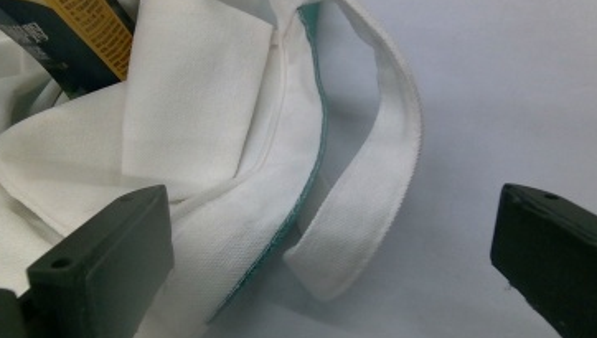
(1) What distance is the surface at (490, 295) from the camera at?
(A) 5.5 in
(B) 3.5 in
Solution: A
(2) What's the depth of the strap at (363, 201) in this frame?
(A) 4.8 in
(B) 42.1 in
(C) 9.9 in
(D) 20.4 in
Solution: A
(3) I wonder if the surface at (279, 83) is further away from the camera than the surface at (315, 117).
(A) Yes
(B) No
Solution: A
(4) Any idea how far the strap at (363, 201) is from the surface at (198, 4)?
(A) 4.9 in
(B) 2.5 in
Solution: A
(5) what is distance of the surface at (399, 103) to the camera
(A) 11.3 in
(B) 5.8 in
Solution: B
